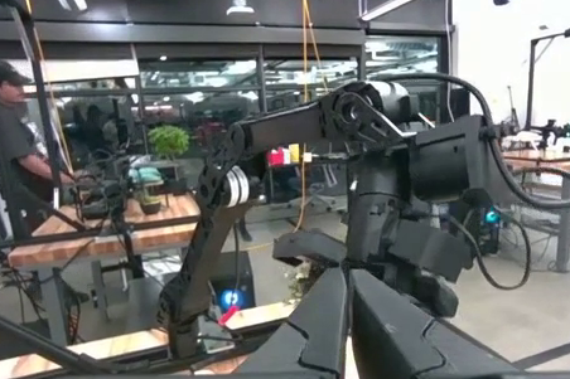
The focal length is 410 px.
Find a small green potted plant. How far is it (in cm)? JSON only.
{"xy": [169, 137], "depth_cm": 241.9}
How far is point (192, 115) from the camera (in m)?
4.72
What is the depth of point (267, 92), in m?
4.90
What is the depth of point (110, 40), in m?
4.34
